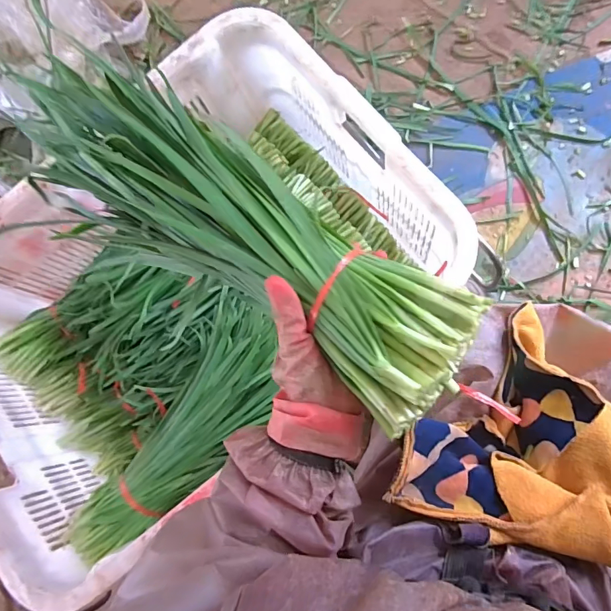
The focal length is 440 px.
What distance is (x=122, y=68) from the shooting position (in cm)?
112.6

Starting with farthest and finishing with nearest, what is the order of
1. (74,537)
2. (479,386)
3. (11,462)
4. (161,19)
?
(161,19)
(11,462)
(74,537)
(479,386)

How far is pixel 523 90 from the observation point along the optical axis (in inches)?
34.96

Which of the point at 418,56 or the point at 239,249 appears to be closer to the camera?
the point at 239,249

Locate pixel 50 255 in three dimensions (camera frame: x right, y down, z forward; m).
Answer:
(-0.389, -0.071, 0.756)

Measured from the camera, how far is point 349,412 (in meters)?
0.32

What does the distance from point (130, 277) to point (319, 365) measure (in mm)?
468

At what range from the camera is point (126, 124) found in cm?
36.3

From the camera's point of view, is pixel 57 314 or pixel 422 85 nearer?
pixel 57 314

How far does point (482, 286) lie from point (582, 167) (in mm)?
476

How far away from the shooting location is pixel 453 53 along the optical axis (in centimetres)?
95.9

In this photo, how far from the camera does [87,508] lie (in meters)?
0.62

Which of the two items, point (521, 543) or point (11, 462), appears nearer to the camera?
point (521, 543)

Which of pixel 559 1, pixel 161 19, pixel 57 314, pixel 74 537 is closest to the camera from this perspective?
pixel 74 537

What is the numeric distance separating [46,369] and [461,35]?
103.8cm

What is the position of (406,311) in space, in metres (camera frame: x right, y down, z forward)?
(0.067, 0.005, 0.278)

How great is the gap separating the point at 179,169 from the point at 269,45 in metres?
0.38

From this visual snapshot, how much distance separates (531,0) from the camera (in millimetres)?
950

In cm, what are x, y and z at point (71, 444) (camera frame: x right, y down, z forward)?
(-37.5, 23.4, 76.0)

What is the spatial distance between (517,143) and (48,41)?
38.70 inches

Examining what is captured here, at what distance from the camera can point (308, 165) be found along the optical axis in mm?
756

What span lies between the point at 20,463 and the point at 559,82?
118.6cm

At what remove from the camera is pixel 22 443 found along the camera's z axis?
0.70m
